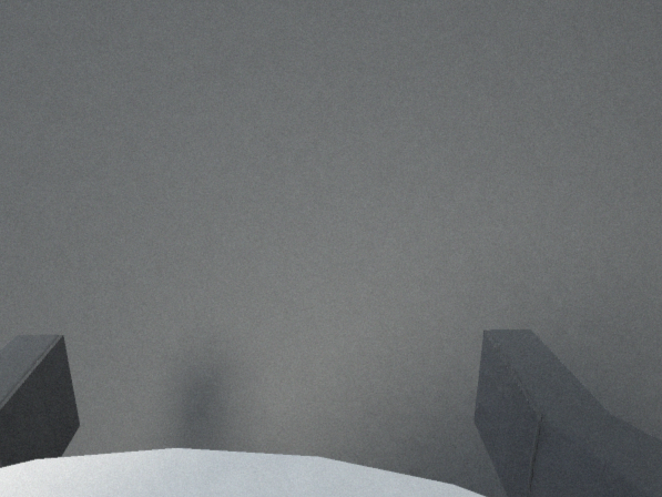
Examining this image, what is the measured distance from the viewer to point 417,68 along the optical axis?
0.611 feet

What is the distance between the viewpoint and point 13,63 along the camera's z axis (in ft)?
0.758

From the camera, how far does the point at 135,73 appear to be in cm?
21.4

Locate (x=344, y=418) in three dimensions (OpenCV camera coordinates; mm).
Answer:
(4, 47, 152)

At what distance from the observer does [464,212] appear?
166mm

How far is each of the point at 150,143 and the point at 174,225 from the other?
0.036 m

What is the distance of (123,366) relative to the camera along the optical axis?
172mm

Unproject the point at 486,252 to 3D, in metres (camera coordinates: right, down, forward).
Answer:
(0.044, 0.001, 0.160)

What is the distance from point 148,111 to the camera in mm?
206

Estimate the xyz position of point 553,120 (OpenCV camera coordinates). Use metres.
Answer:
(0.067, -0.038, 0.170)

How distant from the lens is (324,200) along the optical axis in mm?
177

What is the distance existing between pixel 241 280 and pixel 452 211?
6.8 cm

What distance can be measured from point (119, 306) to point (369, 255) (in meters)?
0.084

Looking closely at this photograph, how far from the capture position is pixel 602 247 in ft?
0.505

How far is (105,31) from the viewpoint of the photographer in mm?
225
